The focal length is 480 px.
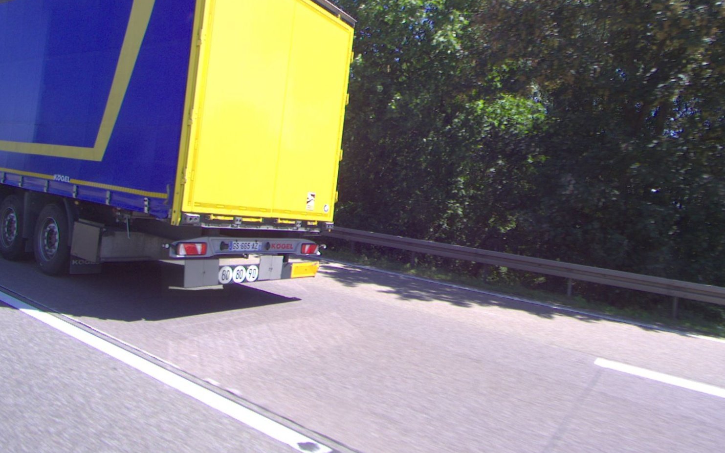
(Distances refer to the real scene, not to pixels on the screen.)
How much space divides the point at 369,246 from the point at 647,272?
7586mm

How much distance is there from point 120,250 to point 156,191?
895 millimetres

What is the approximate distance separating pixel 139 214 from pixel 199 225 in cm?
132

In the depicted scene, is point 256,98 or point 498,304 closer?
point 256,98

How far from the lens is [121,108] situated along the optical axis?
19.2ft

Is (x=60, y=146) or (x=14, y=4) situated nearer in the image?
(x=60, y=146)

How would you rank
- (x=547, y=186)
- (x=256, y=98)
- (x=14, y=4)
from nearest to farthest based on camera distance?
(x=256, y=98), (x=14, y=4), (x=547, y=186)

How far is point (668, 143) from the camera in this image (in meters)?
9.53

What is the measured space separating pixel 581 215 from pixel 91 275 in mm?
9967

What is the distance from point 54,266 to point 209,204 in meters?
3.63

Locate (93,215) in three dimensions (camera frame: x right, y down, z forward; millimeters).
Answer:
(-3327, -139, 6161)

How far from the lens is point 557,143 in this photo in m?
11.2

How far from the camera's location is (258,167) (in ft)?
15.5

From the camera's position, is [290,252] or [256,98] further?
[290,252]

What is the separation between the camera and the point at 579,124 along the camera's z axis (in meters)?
11.2

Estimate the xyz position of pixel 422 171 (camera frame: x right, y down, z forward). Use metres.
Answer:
(1.78, -1.57, 14.17)

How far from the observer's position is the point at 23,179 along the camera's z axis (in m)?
7.17

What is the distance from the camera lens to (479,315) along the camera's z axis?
294 inches

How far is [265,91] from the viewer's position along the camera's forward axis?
180 inches

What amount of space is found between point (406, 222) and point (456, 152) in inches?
102

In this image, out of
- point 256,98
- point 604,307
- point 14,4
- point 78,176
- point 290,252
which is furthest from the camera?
point 604,307

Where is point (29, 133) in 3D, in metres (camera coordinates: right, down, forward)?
(-4.86, -1.32, 7.27)

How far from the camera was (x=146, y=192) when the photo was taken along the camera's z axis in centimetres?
544
